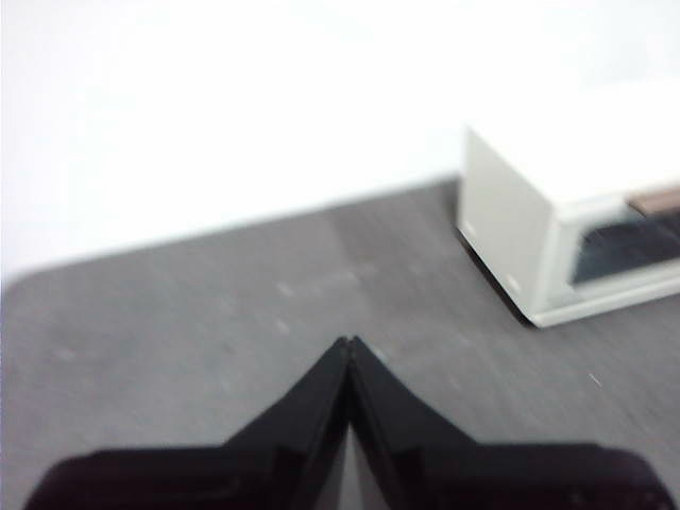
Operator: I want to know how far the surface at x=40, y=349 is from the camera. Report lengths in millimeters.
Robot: Approx. 661 mm.
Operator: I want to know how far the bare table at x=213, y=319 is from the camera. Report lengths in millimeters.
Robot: Approx. 677 mm.
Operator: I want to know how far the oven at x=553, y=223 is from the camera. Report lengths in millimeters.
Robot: Approx. 491 mm.
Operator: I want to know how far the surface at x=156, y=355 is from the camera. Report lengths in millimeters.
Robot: Approx. 634 mm.
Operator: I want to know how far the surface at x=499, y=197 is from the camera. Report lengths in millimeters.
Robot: Approx. 588 mm.
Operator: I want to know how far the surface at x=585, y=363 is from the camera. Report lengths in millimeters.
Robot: Approx. 562 mm.
